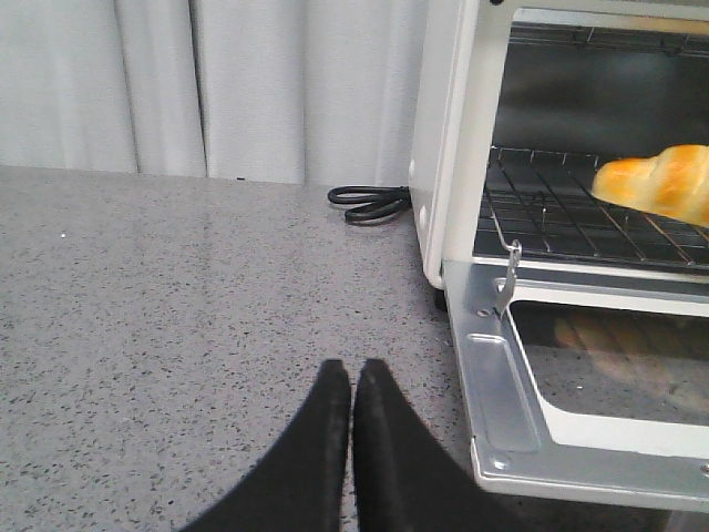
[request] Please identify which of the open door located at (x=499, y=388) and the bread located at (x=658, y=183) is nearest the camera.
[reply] the open door
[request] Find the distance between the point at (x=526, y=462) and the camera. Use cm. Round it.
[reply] 19 cm
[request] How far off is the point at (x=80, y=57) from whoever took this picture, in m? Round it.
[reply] 0.55 m
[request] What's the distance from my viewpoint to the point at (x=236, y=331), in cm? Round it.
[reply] 33 cm
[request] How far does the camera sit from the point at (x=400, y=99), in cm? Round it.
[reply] 57 cm
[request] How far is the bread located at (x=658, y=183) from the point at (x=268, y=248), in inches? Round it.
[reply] 11 in
